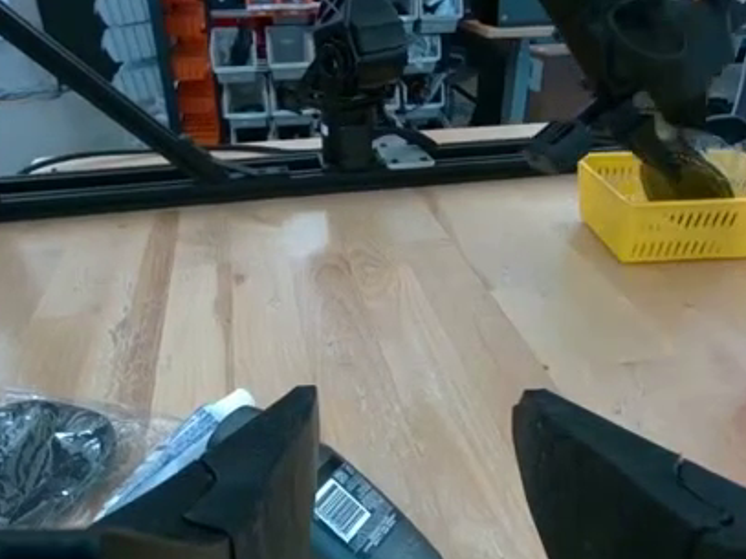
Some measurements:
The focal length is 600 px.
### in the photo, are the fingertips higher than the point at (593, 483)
Yes.

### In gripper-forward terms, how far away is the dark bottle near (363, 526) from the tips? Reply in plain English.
The gripper's remaining advance to be level with the dark bottle near (363, 526) is 10cm.

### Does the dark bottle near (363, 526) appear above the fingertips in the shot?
No.

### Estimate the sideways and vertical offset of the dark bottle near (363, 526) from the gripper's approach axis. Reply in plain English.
Aligning the claw with the dark bottle near (363, 526) in the gripper frame takes 1cm to the left and 11cm down.

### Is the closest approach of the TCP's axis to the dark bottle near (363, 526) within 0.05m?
No.

